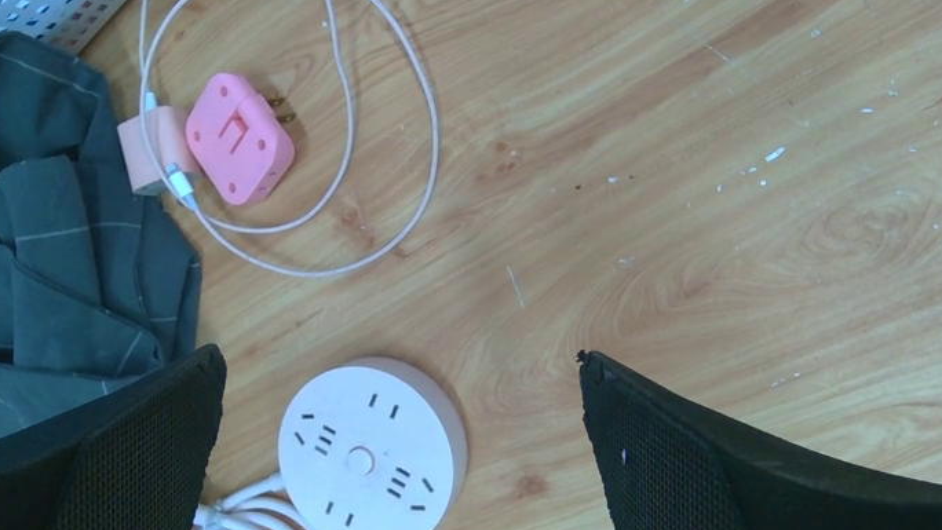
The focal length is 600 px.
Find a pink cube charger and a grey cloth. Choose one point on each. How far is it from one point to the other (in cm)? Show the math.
Pink cube charger: at (240, 142), depth ≈ 33.4 cm
Grey cloth: at (37, 271), depth ≈ 32.0 cm
Offset in the image plane ≈ 12.9 cm
Depth offset = 33.4 − 32.0 = 1.4 cm
Distance = √(offset in the image plane² + depth offset²) = √(12.9² + 1.4²) = 13.0 cm
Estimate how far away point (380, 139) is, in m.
0.332
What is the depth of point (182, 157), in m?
0.353
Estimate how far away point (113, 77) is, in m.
0.390
